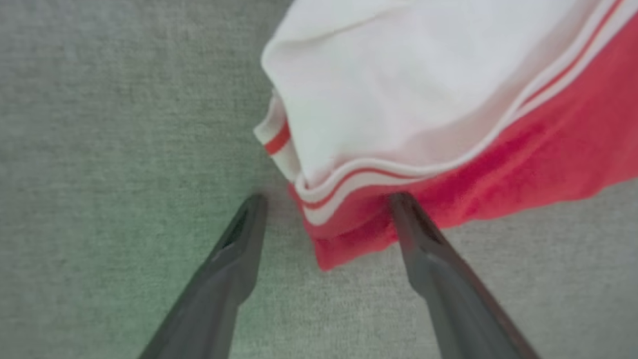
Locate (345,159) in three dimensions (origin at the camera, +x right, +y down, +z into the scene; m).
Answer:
(0.007, -0.006, 0.093)

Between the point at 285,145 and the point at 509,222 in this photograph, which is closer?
the point at 285,145

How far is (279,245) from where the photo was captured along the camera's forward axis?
0.10 metres

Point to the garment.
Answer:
(501, 93)

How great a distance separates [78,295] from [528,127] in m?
0.15

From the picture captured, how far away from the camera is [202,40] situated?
8.8 cm

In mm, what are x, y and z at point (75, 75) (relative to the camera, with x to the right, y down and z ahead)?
(-68, -29, 86)

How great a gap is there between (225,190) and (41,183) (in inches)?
2.00

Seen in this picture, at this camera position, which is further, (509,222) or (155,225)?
(509,222)

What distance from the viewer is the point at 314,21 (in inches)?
3.24

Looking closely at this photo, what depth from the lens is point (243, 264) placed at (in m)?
0.08

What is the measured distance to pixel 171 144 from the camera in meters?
0.09

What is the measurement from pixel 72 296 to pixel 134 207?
0.04m

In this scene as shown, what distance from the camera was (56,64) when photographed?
85mm

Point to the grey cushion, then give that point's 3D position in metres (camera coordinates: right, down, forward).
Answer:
(64, 93), at (-0.071, -0.024, 0.086)

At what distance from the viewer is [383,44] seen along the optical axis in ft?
0.28

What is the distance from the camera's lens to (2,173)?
0.290ft

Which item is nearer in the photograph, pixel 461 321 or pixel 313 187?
pixel 461 321

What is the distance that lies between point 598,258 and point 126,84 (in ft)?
0.62
